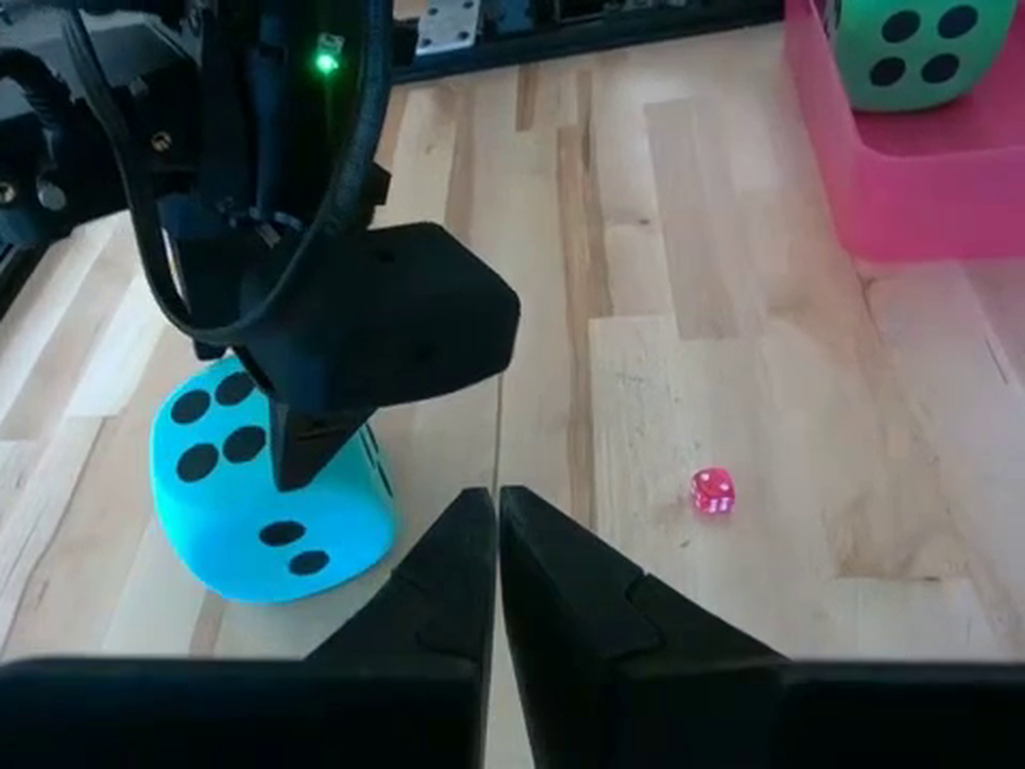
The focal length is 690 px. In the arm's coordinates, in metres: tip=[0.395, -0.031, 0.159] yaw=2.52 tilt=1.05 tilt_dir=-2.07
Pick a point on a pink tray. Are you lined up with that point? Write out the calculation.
Pink tray: pixel (970, 180)
Going straight down, the gripper lands at: (572, 756)
Error right in the picture ≈ 0.200 m
Error up in the picture ≈ 0.203 m
Picture right, in the arm's axes = (cos(yaw), sin(yaw)) = (cos(2.52), sin(2.52)) = (-0.813, 0.582)
Picture up, in the arm's axes = (-sin(yaw), cos(yaw)) = (-0.582, -0.813)
Move = error right × picture right + error up × picture up = 0.200 × (-0.813, 0.582) + 0.203 × (-0.582, -0.813) = (-0.281, -0.049) m
New position = tip + move = (0.395, -0.031) + (-0.281, -0.049) = (0.114, -0.080) m
Distance to move = √((-0.281)² + (-0.049)²) = 0.285 m
Lined up (within 0.02 m)? 0.285 ≥ 0.02, so no
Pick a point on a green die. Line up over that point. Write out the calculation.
Green die: pixel (919, 45)
Going straight down, the gripper lands at: (572, 756)
Error right in the picture ≈ 0.234 m
Error up in the picture ≈ 0.330 m
Picture right, in the arm's axes = (cos(yaw), sin(yaw)) = (cos(2.52), sin(2.52)) = (-0.813, 0.582)
Picture up, in the arm's axes = (-sin(yaw), cos(yaw)) = (-0.582, -0.813)
Move = error right × picture right + error up × picture up = 0.234 × (-0.813, 0.582) + 0.330 × (-0.582, -0.813) = (-0.382, -0.132) m
New position = tip + move = (0.395, -0.031) + (-0.382, -0.132) = (0.013, -0.163) m
Distance to move = √((-0.382)² + (-0.132)²) = 0.404 m
Lined up before the move (within 0.02 m)? 0.404 ≥ 0.02, so no
